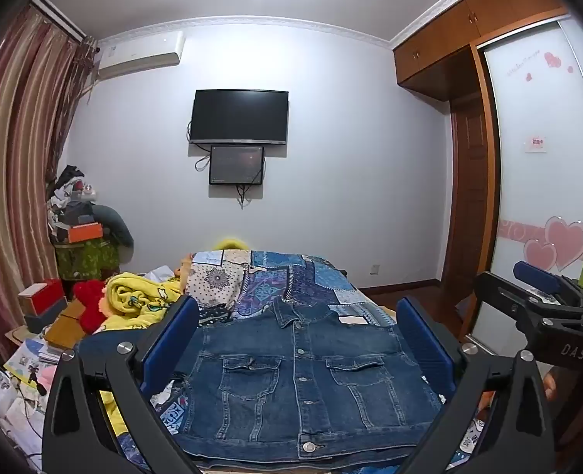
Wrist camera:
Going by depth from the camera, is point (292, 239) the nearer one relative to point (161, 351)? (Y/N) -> N
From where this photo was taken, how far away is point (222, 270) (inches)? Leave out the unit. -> 36.8
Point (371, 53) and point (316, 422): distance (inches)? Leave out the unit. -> 101.5
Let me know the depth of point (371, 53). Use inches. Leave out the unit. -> 65.8
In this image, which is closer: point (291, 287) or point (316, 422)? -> point (316, 422)
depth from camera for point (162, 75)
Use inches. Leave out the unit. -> 55.7
